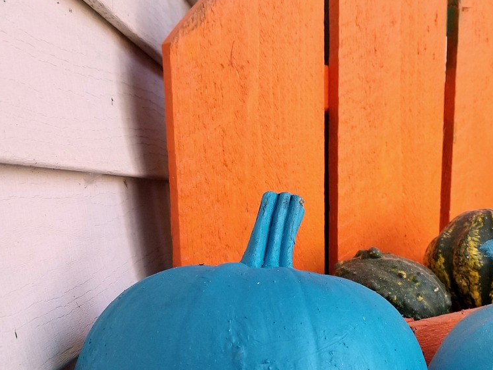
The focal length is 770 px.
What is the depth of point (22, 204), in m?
0.48
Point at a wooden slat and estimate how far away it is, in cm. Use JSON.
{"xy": [248, 108], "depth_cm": 70.7}
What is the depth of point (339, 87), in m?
0.76
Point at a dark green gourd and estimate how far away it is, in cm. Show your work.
Pixel: (398, 282)
Edge pixels: (342, 260), (451, 306)
Apparent size = sqrt((451 - 342)**2 + (306 - 260)**2) = 118 px
True size ~ 10.8 cm
Depth = focal length * true size / apparent size = 770 * 10.8 / 118 = 70.5 cm
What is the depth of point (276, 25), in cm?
71.1
